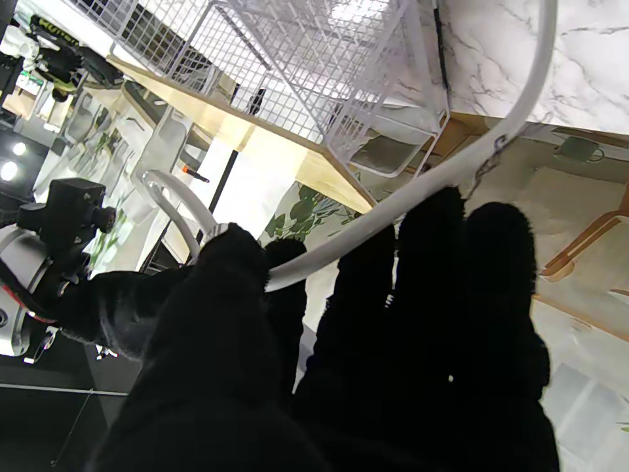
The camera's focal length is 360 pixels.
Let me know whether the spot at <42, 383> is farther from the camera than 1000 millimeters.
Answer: Yes.
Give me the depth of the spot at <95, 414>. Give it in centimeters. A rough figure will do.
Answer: 308 centimeters.
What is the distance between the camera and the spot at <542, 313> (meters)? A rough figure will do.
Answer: 0.53 meters.
